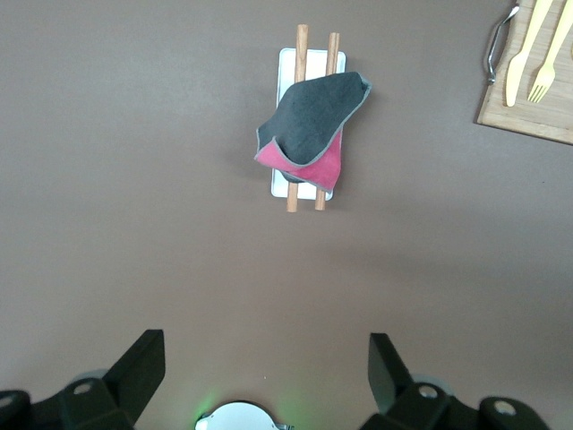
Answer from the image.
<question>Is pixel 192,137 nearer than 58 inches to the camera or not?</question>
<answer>yep</answer>
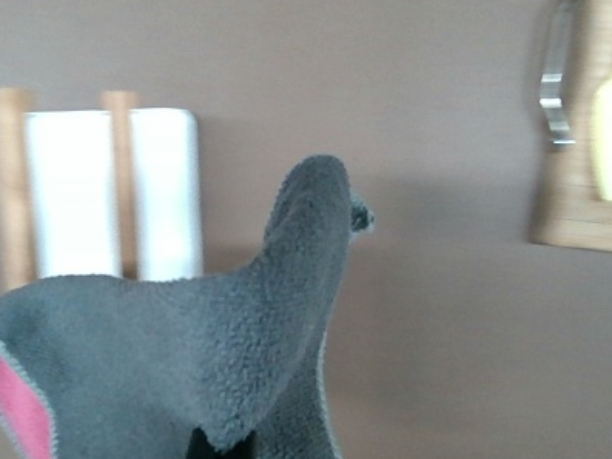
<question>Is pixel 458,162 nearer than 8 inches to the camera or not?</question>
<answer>nope</answer>
